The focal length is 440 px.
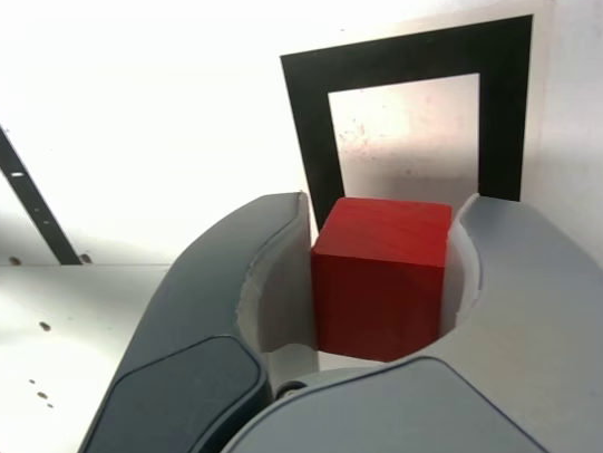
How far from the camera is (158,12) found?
0.189 metres

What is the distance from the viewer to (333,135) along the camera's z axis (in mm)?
200

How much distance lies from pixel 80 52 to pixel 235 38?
0.080m

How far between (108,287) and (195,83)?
0.553 ft

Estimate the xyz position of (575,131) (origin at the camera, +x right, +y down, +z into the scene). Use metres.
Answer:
(0.110, -0.038, 0.173)

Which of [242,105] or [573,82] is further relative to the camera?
[242,105]

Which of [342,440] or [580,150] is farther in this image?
[580,150]

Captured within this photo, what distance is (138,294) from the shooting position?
29.6 centimetres

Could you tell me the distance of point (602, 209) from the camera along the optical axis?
0.615ft

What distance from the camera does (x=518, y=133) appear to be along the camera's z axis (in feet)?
0.588

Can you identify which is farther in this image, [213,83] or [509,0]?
[213,83]

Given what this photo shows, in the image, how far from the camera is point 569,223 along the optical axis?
0.195 metres

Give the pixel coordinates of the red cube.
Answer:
(379,277)

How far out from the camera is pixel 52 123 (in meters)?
0.235

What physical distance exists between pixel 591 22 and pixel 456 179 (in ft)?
0.244

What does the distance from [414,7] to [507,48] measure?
0.039m

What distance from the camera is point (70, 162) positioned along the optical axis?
247 millimetres

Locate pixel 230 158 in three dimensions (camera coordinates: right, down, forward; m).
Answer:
(-0.036, -0.034, 0.220)
